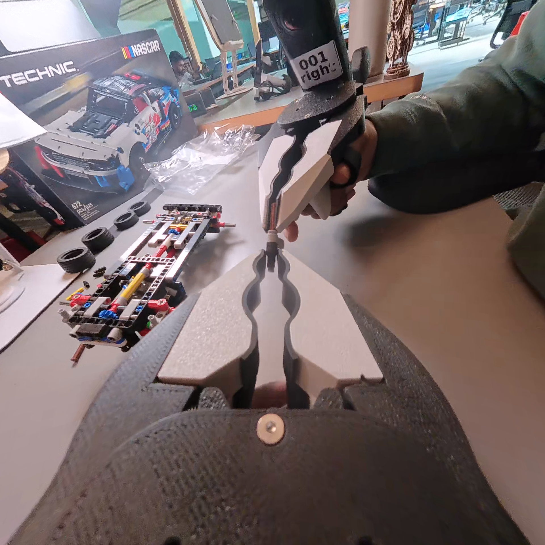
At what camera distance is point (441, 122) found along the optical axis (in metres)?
0.254

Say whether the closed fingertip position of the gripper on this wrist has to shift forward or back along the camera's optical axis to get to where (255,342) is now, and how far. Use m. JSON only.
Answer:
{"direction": "back", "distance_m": 0.078}

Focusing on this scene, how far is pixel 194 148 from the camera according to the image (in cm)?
56.7

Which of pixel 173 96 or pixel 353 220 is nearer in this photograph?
pixel 353 220

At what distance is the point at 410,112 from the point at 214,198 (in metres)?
0.325

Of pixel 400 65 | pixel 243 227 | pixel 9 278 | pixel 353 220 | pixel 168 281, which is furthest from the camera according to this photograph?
pixel 400 65

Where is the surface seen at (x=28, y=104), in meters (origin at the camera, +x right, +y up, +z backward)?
(-0.415, 0.286, -0.389)

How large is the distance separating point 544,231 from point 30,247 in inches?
90.80

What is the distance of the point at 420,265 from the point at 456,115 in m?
0.188

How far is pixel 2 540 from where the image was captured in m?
0.145

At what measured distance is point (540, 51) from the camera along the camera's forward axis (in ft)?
0.747

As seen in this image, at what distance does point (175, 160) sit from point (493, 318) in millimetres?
623

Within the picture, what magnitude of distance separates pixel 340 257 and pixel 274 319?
0.337ft

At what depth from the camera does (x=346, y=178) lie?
179 millimetres

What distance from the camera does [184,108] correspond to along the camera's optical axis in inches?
23.47

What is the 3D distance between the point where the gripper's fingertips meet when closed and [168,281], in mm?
125

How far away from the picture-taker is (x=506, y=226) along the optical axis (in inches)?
9.09

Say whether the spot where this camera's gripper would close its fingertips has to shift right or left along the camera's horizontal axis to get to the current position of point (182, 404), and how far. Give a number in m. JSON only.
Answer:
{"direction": "left", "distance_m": 0.023}

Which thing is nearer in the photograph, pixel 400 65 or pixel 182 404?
pixel 182 404

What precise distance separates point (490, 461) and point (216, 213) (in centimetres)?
34.4

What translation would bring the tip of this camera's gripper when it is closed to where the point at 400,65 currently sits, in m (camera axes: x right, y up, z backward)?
(0.281, 0.441, -0.349)

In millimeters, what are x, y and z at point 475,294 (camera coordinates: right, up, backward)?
(168, -18, -189)

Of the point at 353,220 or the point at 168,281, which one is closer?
the point at 168,281

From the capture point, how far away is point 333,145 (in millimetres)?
163

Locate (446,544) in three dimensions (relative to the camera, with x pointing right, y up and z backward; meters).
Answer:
(0.028, -0.044, -0.037)

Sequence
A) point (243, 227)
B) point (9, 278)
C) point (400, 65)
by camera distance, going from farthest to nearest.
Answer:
point (400, 65), point (9, 278), point (243, 227)

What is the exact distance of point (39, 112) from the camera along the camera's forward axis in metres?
0.401
